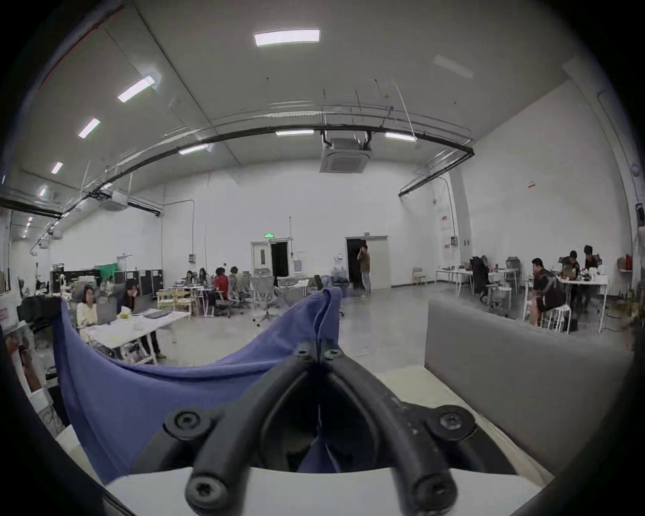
> Which one is deeper in the image, the spot at (454, 238) or the spot at (345, 307)?
The spot at (454, 238)
> So how far is the spot at (454, 238) from the spot at (272, 214)? Use meters. Round it.
6.7 meters
> From where the camera sits, does the spot at (272, 214) lie nearer than the spot at (460, 345)?
No
